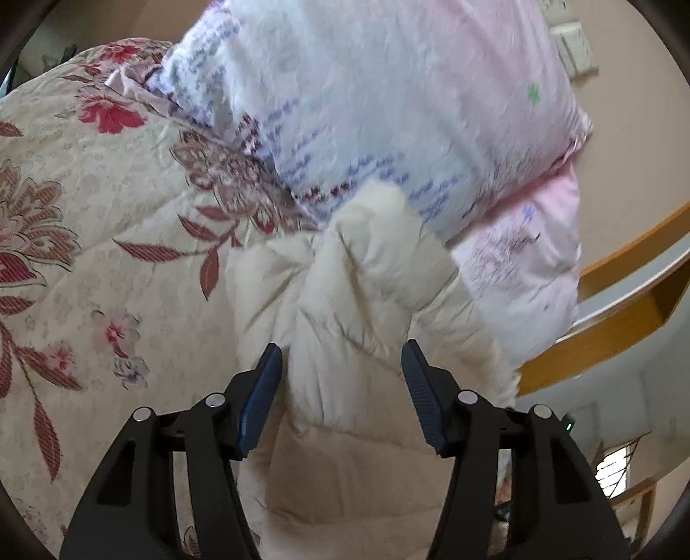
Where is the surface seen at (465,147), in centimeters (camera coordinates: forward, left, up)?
(21.6, -11.8, 12.9)

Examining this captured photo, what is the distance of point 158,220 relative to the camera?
141 millimetres

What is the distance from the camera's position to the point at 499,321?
390 mm

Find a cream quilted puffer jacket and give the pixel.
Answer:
(367, 302)

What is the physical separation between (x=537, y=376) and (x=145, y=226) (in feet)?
6.820

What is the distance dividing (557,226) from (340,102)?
1.172 ft

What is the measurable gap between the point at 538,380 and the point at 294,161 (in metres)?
1.997

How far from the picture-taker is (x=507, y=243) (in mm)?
326

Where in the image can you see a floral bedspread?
(86, 216)

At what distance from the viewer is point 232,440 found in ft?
0.201

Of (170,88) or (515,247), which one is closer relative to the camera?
(170,88)

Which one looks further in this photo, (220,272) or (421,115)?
(421,115)

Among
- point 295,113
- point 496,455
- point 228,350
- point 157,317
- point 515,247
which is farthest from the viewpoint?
point 515,247

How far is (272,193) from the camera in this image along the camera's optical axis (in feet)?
0.769

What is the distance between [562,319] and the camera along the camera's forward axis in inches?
17.28

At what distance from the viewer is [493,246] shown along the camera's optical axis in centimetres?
32.9

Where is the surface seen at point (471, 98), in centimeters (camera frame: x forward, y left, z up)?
(18.1, -11.6, 16.7)

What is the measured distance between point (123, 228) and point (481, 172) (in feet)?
1.034

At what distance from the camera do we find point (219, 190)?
188 mm
